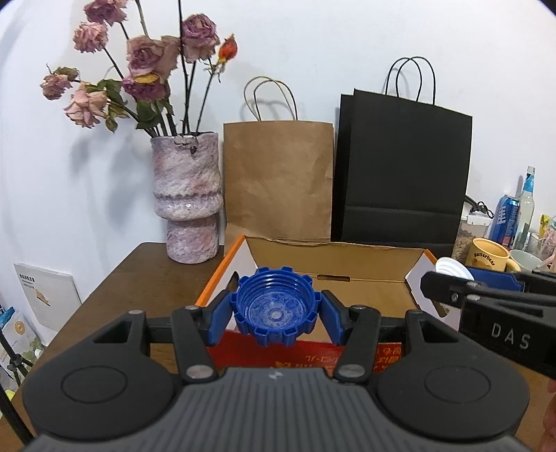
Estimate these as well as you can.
Less than 32 cm between the lens and the spot at pixel [335, 192]? No
If I'm looking through this camera, how far away is the spot at pixel [384, 146]? Tell me briefly. 39.6 cm or so.
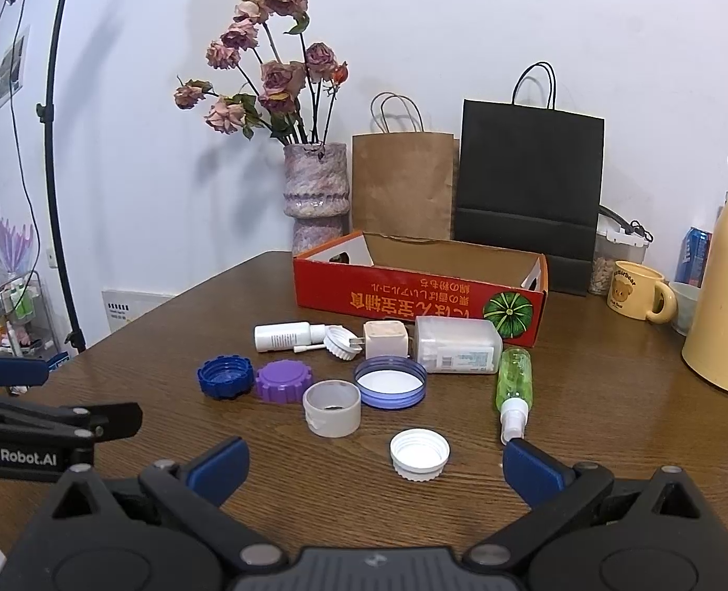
Less than 50 cm between the lens and the spot at pixel [175, 53]? No
If I'm looking through this camera, how far away is the spot at pixel [270, 458]? Tell me briefly. 26.6 cm or so.
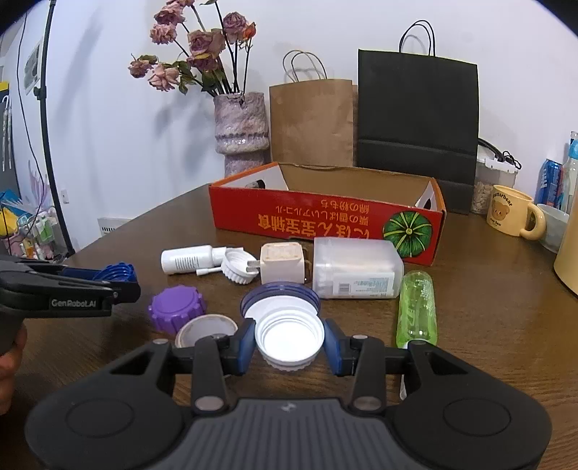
Less than 310 cm between the lens and the spot at pixel [76, 239]? Yes
If I'm looking through this camera, how far away is the spot at pixel [431, 229]? Tell me briefly. 27.6 cm or so.
